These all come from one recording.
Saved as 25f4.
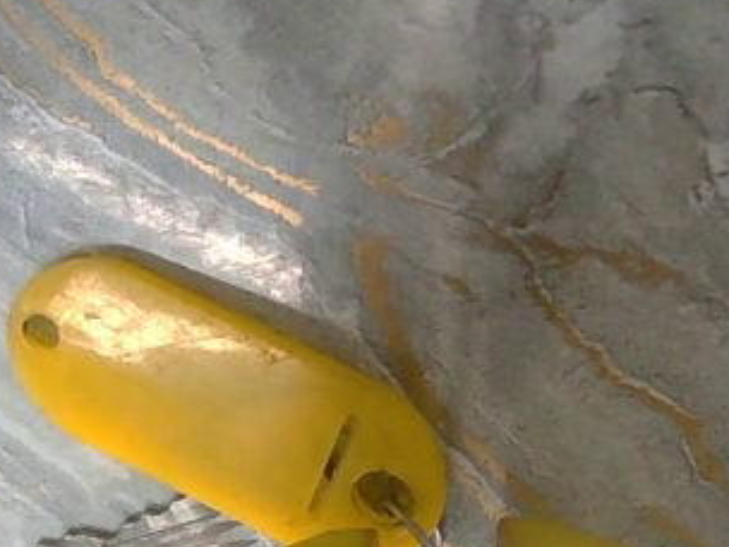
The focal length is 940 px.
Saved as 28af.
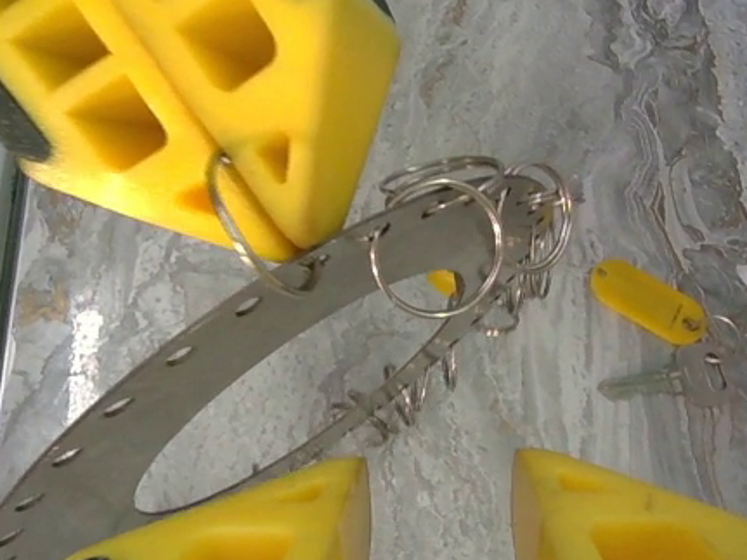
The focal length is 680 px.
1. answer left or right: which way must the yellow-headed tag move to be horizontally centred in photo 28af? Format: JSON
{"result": "left"}
